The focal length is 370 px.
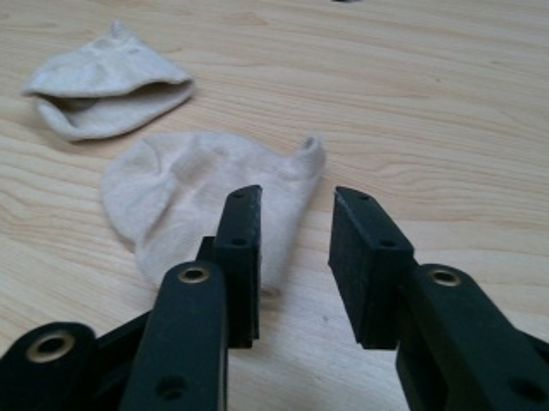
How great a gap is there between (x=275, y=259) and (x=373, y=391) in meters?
0.060

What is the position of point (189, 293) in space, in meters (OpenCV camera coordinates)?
(-0.015, 0.016, 0.065)

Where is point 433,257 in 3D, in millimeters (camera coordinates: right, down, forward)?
(70, 23, 165)

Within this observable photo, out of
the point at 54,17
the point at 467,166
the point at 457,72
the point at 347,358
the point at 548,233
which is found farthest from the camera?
the point at 54,17

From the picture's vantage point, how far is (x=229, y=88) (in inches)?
9.66

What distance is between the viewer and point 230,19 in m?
0.311

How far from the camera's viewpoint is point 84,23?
0.305 m

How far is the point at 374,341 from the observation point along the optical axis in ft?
0.259

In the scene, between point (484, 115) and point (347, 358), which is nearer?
point (347, 358)

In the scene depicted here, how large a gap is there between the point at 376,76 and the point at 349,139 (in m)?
0.074

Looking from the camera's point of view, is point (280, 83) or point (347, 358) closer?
point (347, 358)

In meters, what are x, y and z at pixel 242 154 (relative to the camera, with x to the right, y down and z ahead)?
(-0.016, -0.026, 0.191)

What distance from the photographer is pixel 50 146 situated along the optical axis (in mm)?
207

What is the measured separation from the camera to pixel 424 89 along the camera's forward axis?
0.249 metres

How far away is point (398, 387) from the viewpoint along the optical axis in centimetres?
13.1

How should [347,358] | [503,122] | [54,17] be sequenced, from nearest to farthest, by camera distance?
1. [347,358]
2. [503,122]
3. [54,17]

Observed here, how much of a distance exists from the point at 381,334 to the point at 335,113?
6.85 inches

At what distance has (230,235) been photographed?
0.079 meters

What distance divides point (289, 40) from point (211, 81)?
0.261ft

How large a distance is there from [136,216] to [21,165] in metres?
0.082

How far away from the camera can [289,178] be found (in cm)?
18.5

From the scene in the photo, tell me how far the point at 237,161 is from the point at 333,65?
126 millimetres

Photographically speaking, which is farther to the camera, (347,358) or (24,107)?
(24,107)
